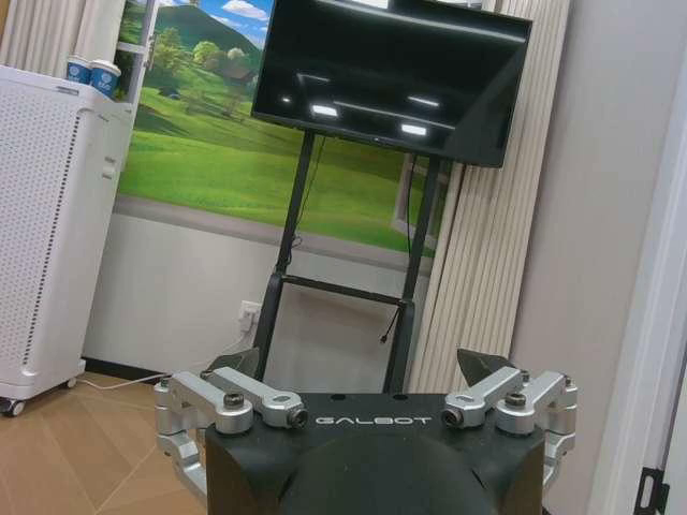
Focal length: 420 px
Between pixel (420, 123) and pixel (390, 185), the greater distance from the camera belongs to pixel (390, 185).
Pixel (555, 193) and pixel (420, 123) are 0.6 meters apart.
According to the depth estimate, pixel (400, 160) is 1.8 meters from the camera.
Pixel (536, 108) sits 1.7 meters from the camera.
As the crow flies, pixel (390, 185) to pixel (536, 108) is 0.7 meters.
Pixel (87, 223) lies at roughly 1.4 meters from the camera.
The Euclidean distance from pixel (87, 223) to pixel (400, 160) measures 1.2 meters.
